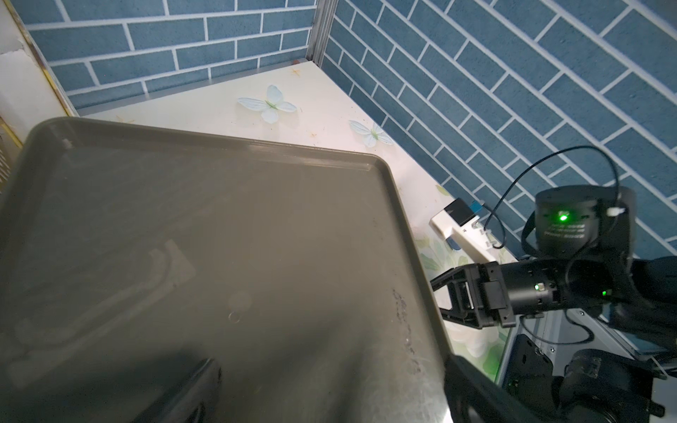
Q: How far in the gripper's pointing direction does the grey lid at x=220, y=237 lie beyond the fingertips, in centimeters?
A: 4.6
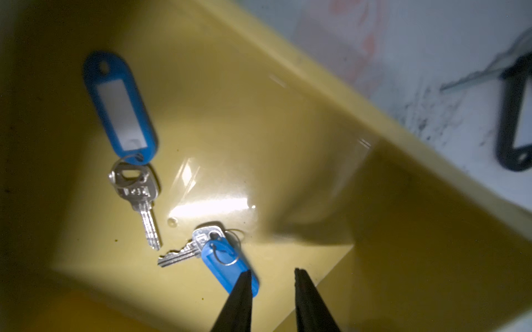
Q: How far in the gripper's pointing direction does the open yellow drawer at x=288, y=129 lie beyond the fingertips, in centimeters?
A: 2.8
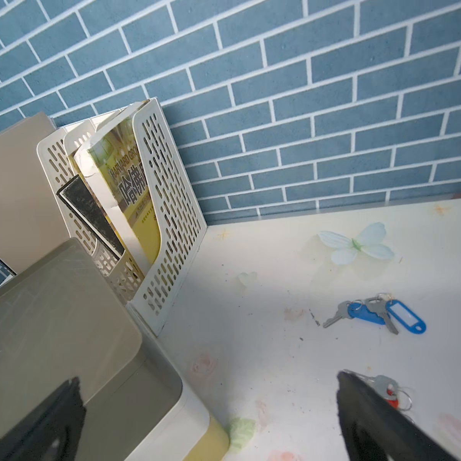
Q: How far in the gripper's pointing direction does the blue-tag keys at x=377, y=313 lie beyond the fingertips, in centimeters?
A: 21.1
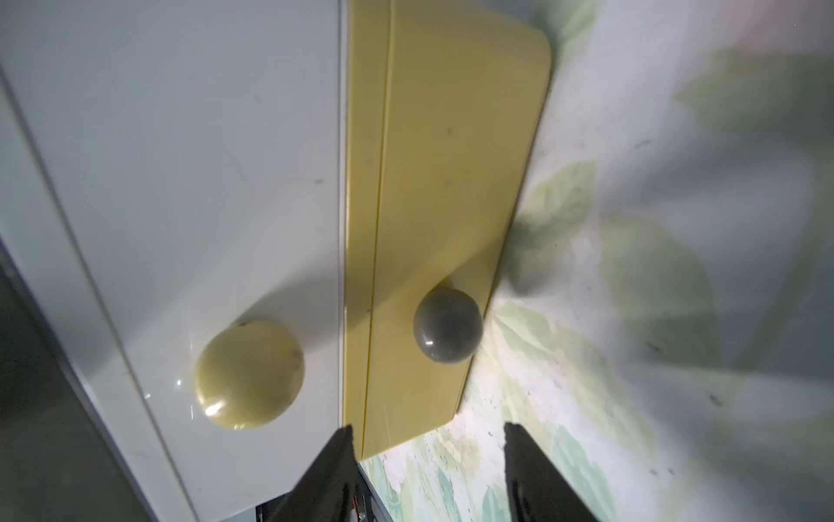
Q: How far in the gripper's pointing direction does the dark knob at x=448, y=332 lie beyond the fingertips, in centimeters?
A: 2.9
